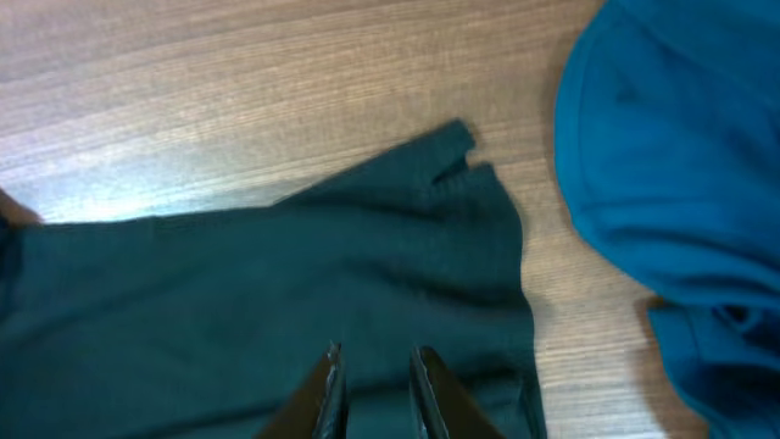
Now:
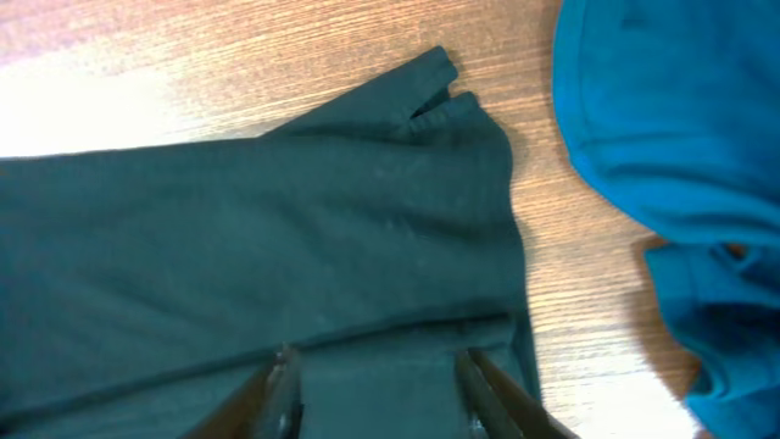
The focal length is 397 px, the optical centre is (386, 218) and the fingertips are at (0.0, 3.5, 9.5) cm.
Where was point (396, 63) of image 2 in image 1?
[410, 129]
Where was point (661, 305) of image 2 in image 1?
[666, 364]
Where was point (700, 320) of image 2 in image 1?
[705, 380]
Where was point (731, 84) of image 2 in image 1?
[725, 155]
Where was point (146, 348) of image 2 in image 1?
[159, 396]
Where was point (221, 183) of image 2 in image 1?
[243, 247]
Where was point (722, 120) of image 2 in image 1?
[715, 187]
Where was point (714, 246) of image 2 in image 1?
[716, 307]
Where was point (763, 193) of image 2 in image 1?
[760, 257]
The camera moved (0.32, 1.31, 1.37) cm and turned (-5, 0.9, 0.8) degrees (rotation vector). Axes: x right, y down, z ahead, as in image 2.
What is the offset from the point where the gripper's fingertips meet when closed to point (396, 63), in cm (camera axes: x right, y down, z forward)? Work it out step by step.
Match in image 1: (410, 129)
Lens distortion: small
Corrected for the turn = (410, 129) rotated by (5, -0.9, -0.8) degrees = (403, 92)
Disparity in y = 92 − 63 = 29 px
Pixels from centre = 92 − 218 = -126 px
Depth = (focal length × move down − pixels from centre × move ahead) ÷ disparity = (397 × 1.31 − (-126) × 1.37) ÷ 29 = (520.07 − (-172.62)) ÷ 29 = 692.69 ÷ 29 = 23.9 cm
Right of the camera = (x − centre x) × depth ÷ focal length = (396 − 386) × 23.9 ÷ 397 = 0.6 cm
Down from the camera = (y − centre y) × depth ÷ focal length = (63 − 218) × 23.9 ÷ 397 = -9.3 cm
Offset = (right, down, depth) − fingertips = (0.6, -9.3, 23.9) − (0.0, 3.5, 9.5) = (0.6, -12.8, 14.4) cm
Between the fingers? no
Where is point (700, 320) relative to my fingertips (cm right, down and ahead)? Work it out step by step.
Match in image 1: (705, 380)
Lens distortion: small, but the parallax is too slight for a reliable depth
Estimated depth ≈ 21.5 cm
Right of the camera ≈ 17.3 cm
Down from the camera ≈ 5.6 cm
Offset = (right, down, depth) − fingertips = (17.3, 5.6, 21.5) − (0.0, 3.5, 9.5) = (17.3, 2.1, 12.0) cm
Between the fingers? no
